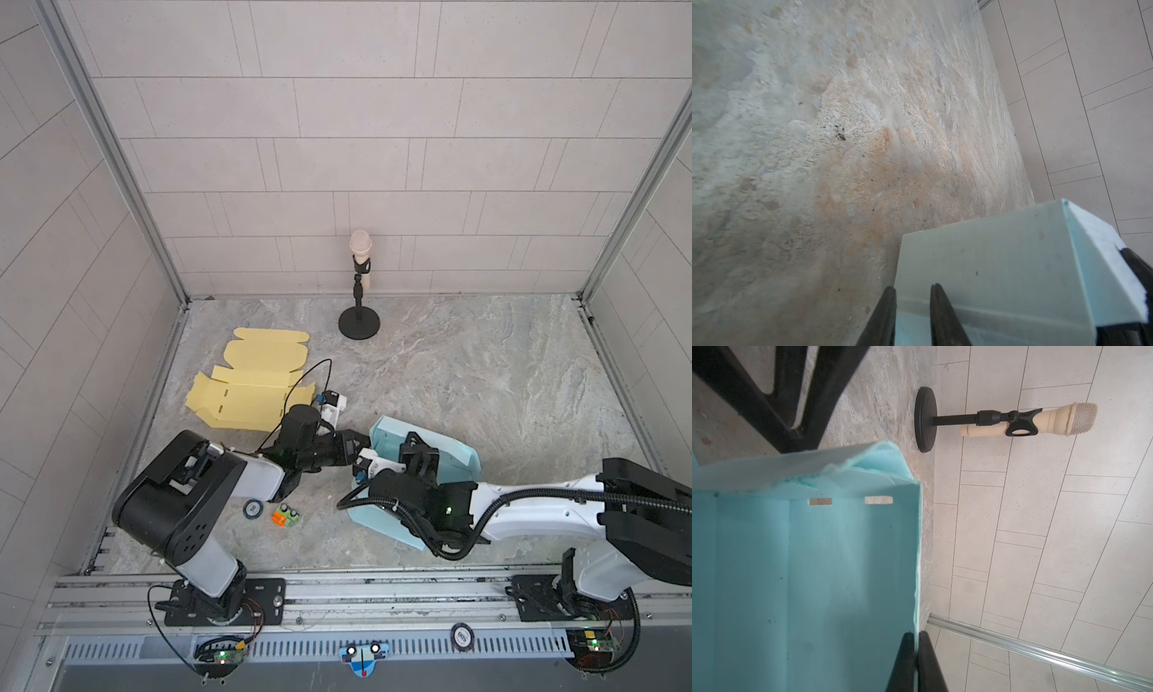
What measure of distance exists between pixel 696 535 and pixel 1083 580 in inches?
31.27

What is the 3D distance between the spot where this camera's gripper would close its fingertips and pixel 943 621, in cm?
77.1

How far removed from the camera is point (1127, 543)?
0.537 m

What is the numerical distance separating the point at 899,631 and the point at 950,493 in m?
0.531

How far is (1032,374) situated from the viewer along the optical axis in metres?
0.477

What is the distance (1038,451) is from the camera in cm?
52.2

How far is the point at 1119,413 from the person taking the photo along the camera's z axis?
463mm

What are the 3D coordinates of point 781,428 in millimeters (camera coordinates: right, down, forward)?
(-59, -35, 80)

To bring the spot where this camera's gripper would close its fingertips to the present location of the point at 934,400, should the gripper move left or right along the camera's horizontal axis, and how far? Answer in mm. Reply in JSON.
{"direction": "right", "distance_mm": 28}

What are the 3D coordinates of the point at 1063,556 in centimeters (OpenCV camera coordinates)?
(40.9, 10.7, 58.9)

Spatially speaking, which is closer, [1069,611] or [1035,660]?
[1069,611]

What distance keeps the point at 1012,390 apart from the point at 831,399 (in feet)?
1.755

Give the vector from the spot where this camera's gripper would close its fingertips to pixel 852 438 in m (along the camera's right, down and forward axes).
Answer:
(-0.072, -0.139, 0.127)

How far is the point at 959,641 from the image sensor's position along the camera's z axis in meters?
0.730

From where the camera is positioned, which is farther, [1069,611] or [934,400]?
[1069,611]

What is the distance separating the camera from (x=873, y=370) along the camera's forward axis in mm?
244

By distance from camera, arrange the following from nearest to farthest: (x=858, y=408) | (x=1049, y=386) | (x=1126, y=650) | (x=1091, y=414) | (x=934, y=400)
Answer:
(x=858, y=408) < (x=1091, y=414) < (x=934, y=400) < (x=1049, y=386) < (x=1126, y=650)

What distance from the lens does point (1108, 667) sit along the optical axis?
2.164 feet

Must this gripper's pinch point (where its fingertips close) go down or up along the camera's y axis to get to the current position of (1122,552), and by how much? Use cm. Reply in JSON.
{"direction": "down", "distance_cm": 2.8}

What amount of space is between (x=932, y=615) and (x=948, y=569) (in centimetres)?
22.7

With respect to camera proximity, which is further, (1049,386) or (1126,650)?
(1126,650)

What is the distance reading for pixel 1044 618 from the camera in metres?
0.668

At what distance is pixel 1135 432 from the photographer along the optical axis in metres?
0.466

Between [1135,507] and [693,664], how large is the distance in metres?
0.766

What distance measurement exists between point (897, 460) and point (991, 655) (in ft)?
2.693

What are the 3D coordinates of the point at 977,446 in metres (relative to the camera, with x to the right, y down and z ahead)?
(0.147, -0.180, 0.553)

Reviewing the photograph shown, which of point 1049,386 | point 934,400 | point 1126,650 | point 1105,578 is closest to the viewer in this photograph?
point 934,400
